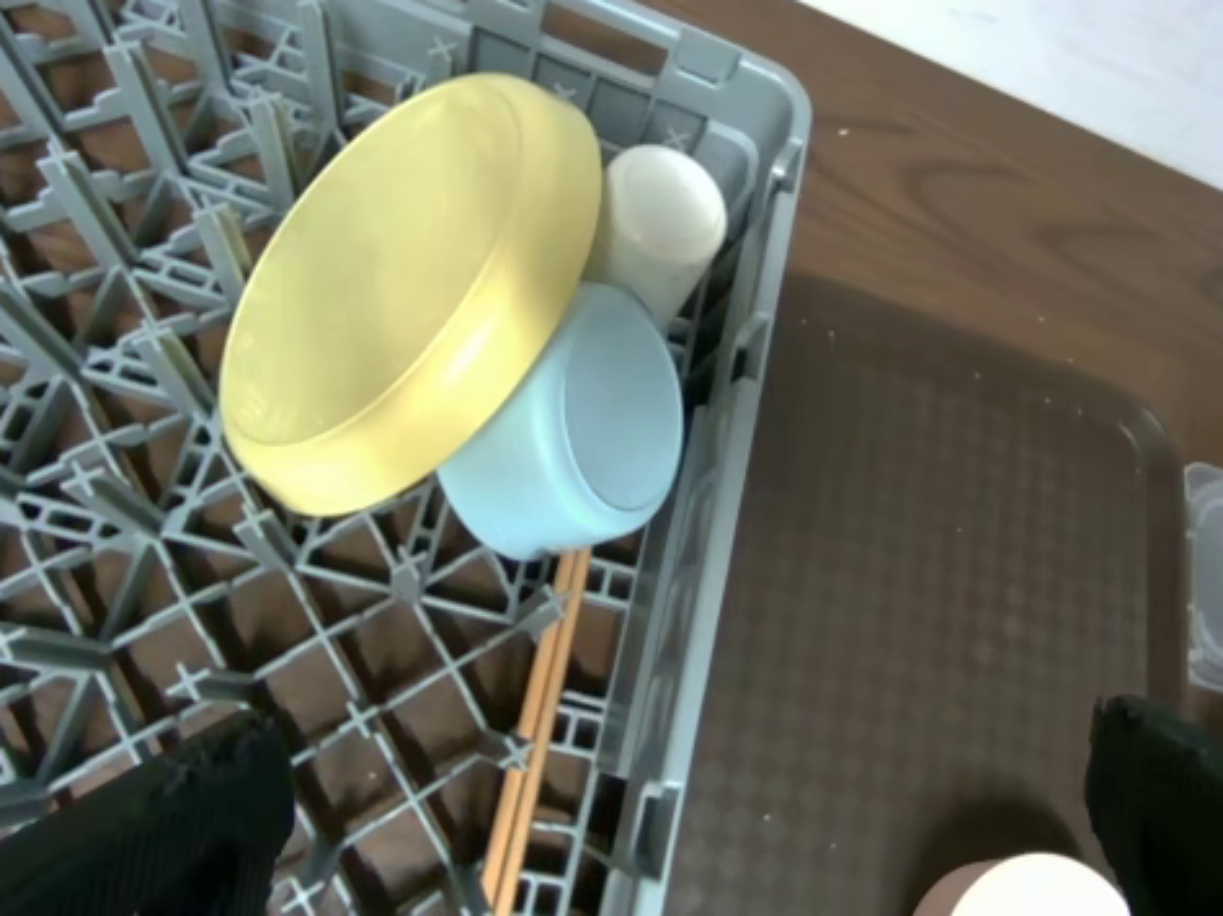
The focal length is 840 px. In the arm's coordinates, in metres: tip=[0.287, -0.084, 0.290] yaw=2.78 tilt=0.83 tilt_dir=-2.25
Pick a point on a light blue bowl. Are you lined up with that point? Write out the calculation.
Light blue bowl: at (556, 478)
Spot straight below the gripper: (454, 729)
Gap right in the image ≈ 0.019 m
Gap up in the image ≈ 0.087 m
Image right, in the arm's axes = (cos(yaw), sin(yaw)) = (cos(2.78), sin(2.78)) = (-0.935, 0.354)
Image up, in the arm's axes = (-sin(yaw), cos(yaw)) = (-0.354, -0.935)
Move = gap right * image right + gap up * image up = 0.019 * (-0.935, 0.354) + 0.087 * (-0.354, -0.935) = (-0.049, -0.075) m
New position = tip + move = (0.287, -0.084) + (-0.049, -0.075) = (0.238, -0.159) m
Distance to move = sqrt((-0.049)^2 + (-0.075)^2) = 0.090 m
Lined up (within 0.02 m)? 0.090 >= 0.02, so no
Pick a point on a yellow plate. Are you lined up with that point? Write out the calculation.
Yellow plate: at (419, 269)
Spot straight below the gripper: (454, 729)
Gap right in the image ≈ -0.036 m
Gap up in the image ≈ 0.143 m
Image right, in the arm's axes = (cos(yaw), sin(yaw)) = (cos(2.78), sin(2.78)) = (-0.935, 0.354)
Image up, in the arm's axes = (-sin(yaw), cos(yaw)) = (-0.354, -0.935)
Move = gap right * image right + gap up * image up = -0.036 * (-0.935, 0.354) + 0.143 * (-0.354, -0.935) = (-0.017, -0.146) m
New position = tip + move = (0.287, -0.084) + (-0.017, -0.146) = (0.270, -0.230) m
Distance to move = sqrt((-0.017)^2 + (-0.146)^2) = 0.147 m
Lined up (within 0.02 m)? 0.147 >= 0.02, so no
